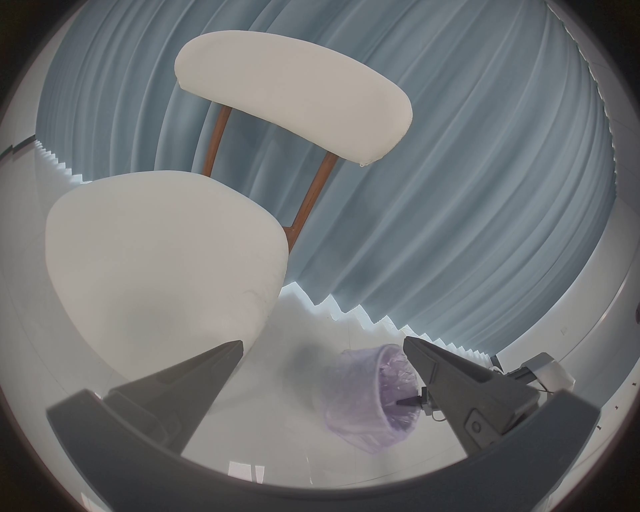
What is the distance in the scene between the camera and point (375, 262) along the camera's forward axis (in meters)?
0.697

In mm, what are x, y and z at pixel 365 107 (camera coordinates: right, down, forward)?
(67, -218, 200)

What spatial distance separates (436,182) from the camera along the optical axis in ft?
1.658

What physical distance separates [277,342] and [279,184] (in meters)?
0.561

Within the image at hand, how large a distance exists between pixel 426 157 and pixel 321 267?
0.558m

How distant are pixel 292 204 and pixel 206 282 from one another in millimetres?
492

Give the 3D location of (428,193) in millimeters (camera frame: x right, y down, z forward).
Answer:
(386, -224, 531)

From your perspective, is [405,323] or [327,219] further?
[405,323]

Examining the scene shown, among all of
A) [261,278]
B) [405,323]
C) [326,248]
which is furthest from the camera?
[405,323]

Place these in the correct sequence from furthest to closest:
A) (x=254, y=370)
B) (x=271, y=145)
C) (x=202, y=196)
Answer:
1. (x=254, y=370)
2. (x=271, y=145)
3. (x=202, y=196)

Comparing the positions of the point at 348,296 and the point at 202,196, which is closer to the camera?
the point at 202,196

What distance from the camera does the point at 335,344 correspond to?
0.719m

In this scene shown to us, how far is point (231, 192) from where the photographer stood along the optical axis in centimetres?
35.1

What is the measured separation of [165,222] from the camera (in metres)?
0.190

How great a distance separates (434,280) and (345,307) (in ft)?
1.574

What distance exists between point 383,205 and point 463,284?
688 mm

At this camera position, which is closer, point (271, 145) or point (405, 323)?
point (271, 145)

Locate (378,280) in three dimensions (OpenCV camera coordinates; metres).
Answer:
(0.247, 0.101, 0.702)

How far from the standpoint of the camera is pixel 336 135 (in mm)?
252

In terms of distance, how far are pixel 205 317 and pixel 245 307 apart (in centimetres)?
4.4

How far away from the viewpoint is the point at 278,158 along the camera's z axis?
0.450 meters

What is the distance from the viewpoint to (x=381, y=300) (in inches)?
33.47

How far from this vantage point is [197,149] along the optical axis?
0.405 meters
